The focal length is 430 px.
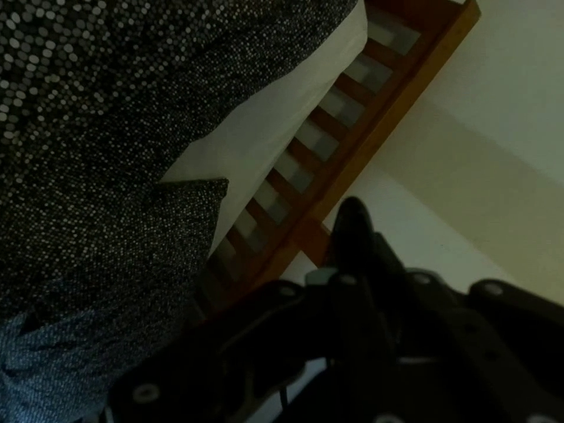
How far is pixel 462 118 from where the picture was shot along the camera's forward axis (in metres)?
0.985

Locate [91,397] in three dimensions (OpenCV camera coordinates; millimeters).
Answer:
(-420, 410, 946)

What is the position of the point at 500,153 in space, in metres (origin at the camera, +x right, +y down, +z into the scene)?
(0.468, -0.124, 0.934)

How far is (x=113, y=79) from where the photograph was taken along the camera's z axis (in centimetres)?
66.8

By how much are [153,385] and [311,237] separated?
0.962m

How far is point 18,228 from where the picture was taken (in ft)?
2.077

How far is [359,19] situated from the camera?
3.039 feet

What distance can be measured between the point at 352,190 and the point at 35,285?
29.72 inches

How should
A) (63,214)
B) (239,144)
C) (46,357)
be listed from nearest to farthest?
(63,214), (46,357), (239,144)

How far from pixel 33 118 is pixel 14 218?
0.518ft

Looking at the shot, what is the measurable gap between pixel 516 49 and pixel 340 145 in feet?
1.390

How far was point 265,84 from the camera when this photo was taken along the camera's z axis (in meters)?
0.795

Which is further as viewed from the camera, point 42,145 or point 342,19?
point 342,19

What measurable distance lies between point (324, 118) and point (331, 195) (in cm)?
19.0

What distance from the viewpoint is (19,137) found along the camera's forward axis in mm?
670

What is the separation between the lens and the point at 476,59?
3.223 ft

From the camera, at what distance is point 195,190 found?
0.901 m

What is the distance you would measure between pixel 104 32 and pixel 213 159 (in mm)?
343

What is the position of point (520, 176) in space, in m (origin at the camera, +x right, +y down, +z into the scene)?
(0.496, -0.073, 0.906)

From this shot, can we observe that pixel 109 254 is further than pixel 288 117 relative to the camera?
No

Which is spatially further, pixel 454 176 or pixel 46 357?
pixel 454 176

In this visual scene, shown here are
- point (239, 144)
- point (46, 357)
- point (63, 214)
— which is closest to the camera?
point (63, 214)

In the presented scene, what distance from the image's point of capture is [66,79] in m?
0.652
